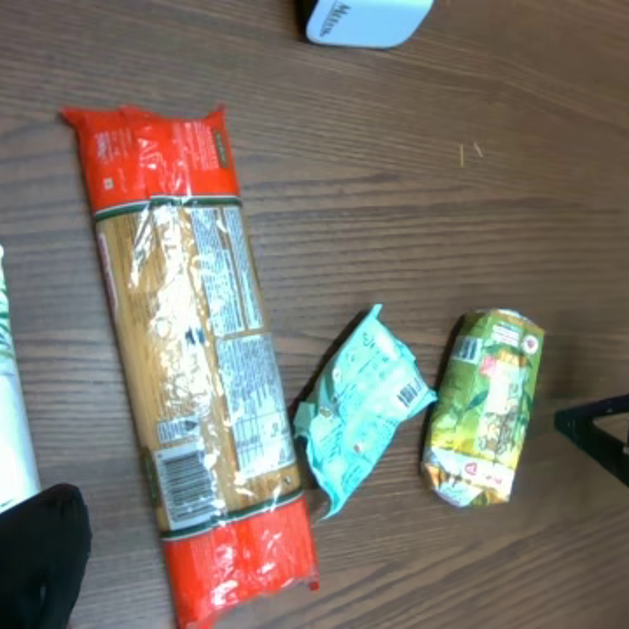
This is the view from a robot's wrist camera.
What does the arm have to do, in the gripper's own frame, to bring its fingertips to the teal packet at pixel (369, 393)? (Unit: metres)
0.005 m to the left, 0.139 m down and 0.243 m forward

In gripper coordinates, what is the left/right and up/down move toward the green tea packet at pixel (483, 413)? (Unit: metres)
0.074 m to the right and 0.162 m down

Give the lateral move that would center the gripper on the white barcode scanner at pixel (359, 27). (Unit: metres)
0.013 m to the left

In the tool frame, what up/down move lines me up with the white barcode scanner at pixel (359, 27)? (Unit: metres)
0.080 m up

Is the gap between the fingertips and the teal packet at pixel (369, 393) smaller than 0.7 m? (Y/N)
Y

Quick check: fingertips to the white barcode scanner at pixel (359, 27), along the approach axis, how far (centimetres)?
about 38.5 cm

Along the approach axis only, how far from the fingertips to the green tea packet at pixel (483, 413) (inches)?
about 10.0 in

